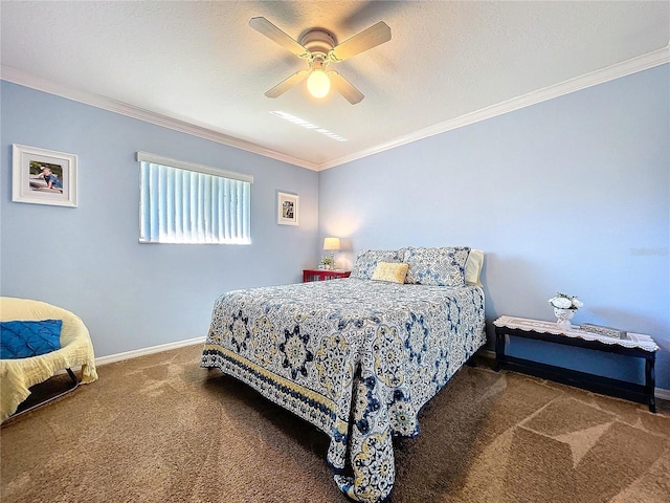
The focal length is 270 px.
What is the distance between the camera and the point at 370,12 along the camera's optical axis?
5.53 ft

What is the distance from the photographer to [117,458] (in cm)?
144

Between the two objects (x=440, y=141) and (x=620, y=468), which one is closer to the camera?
(x=620, y=468)

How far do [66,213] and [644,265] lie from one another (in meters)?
4.94

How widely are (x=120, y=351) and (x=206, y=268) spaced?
3.87 feet

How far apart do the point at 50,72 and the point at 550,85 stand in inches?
170

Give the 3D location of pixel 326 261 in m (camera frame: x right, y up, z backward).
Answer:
(-0.14, -0.16, -4.41)

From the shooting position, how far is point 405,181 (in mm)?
3656

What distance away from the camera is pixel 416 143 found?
3537mm

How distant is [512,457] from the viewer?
1.45 metres

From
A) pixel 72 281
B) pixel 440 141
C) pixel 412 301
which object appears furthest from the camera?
pixel 440 141

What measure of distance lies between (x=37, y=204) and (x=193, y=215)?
1.29 meters

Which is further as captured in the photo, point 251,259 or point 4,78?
point 251,259

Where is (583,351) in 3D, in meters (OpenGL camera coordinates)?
(2.14, -0.86, -2.35)

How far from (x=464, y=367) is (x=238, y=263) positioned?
9.68 feet

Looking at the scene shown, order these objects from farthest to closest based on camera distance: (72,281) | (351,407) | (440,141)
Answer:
(440,141)
(72,281)
(351,407)

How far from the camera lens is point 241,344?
6.73ft

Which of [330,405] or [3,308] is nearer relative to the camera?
[330,405]

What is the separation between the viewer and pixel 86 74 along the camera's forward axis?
7.50ft

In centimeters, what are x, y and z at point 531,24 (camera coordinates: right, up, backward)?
(128, 148, -179)

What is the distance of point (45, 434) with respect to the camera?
1625mm

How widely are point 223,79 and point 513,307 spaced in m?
3.48

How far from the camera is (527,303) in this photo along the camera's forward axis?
8.84 feet
